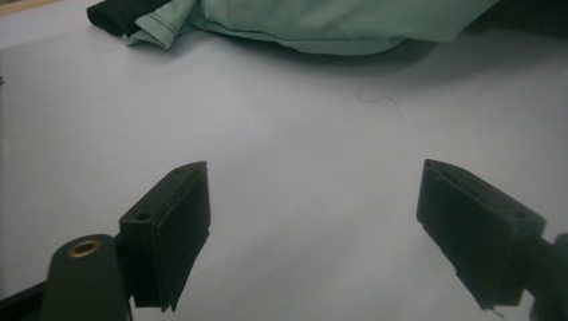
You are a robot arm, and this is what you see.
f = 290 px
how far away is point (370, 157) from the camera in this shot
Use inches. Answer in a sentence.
The z-distance from the camera to point (370, 157) is 6.2 inches.
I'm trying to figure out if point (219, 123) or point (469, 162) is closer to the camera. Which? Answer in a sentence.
In this photo, of point (219, 123) and point (469, 162), the one closer to the camera is point (469, 162).
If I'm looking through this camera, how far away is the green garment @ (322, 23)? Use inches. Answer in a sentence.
The distance between the camera and the green garment @ (322, 23) comes out to 7.3 inches.
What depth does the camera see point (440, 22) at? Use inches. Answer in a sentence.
The distance between the camera and point (440, 22) comes out to 6.8 inches.
